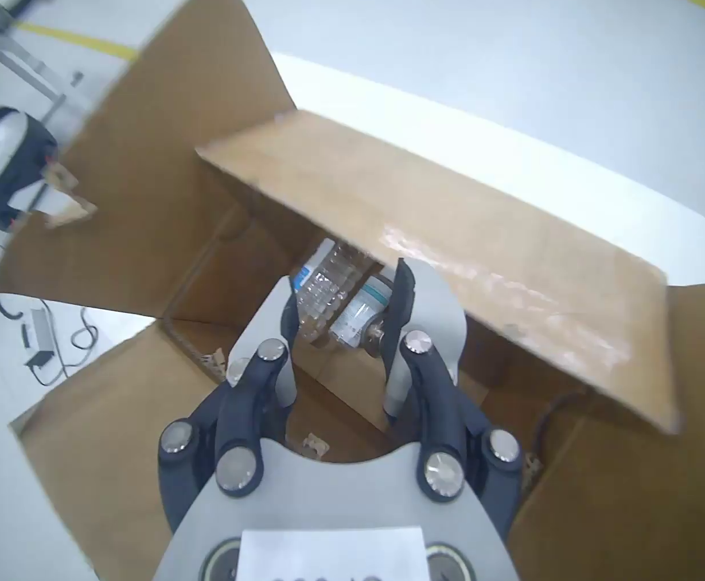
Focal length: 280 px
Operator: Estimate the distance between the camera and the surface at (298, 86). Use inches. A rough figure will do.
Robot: 18 in
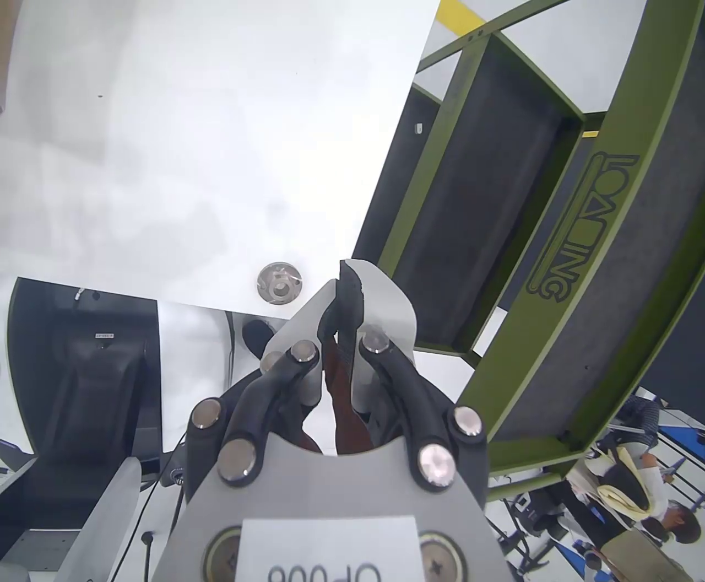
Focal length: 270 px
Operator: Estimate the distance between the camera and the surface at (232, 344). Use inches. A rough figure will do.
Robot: 28 in
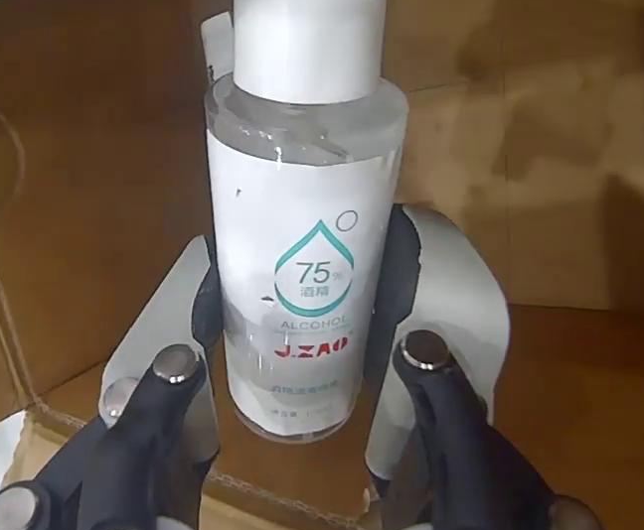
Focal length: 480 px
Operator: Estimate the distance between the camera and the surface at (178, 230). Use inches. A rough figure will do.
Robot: 11 in
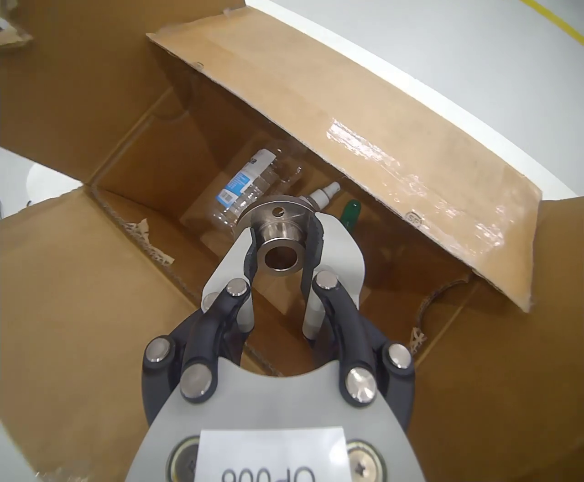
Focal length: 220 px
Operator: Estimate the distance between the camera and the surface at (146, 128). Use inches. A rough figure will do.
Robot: 8 in
